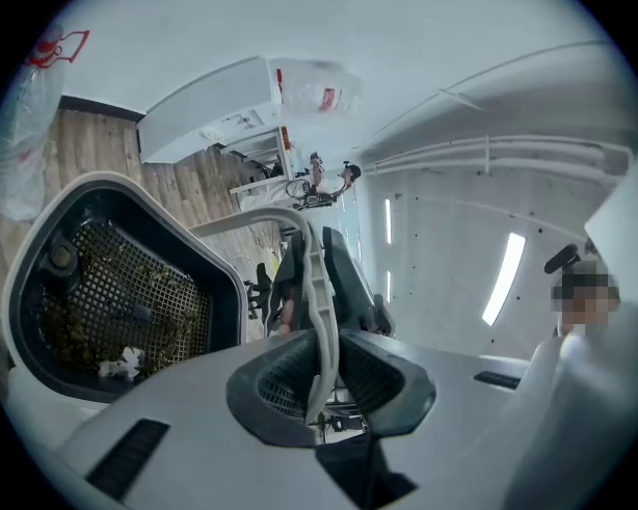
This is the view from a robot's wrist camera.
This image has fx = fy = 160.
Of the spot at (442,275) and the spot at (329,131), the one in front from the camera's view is the spot at (329,131).
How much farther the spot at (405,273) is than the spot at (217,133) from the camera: 2.64 meters.
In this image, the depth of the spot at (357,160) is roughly 3.61 meters.
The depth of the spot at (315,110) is 1.17 meters.
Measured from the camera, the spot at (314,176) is 1.95 meters away.
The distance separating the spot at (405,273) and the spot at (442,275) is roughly 1.03 meters.
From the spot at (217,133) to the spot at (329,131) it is 1.56 meters.
